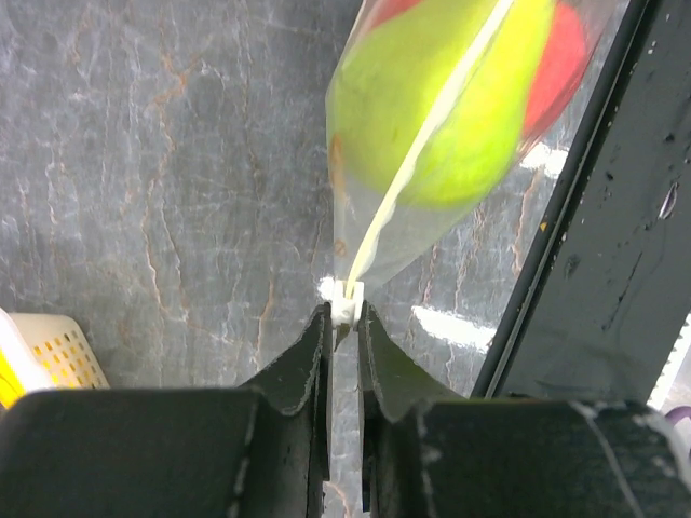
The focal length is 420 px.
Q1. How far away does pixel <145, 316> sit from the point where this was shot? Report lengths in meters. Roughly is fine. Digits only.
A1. 0.34

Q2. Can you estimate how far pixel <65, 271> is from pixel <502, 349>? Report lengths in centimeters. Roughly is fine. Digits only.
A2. 36

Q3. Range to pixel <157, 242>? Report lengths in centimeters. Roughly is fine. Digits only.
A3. 34

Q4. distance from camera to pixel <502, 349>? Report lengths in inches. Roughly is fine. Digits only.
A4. 13

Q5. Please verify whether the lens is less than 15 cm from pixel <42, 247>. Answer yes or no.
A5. no

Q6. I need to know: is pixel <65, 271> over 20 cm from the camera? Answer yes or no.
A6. yes

